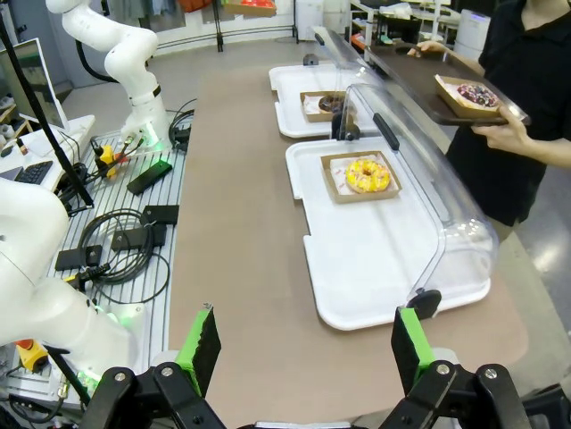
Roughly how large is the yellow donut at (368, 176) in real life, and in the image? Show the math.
Physical size ≈ 9.1 cm
Edge pixels: (346, 176), (389, 176)
Size in the image = 389 − 346 = 43 px
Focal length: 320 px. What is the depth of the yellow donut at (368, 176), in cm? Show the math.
Distance = focal length × physical size ÷ size in the image = 320 × 9.1 ÷ 43 = 67.7 cm
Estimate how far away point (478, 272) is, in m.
0.422
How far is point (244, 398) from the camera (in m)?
0.407
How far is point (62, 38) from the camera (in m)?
2.897
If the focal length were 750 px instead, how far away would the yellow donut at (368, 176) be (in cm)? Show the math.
Distance = focal length × physical size ÷ size in the image = 750 × 9.1 ÷ 43 = 158.7 cm
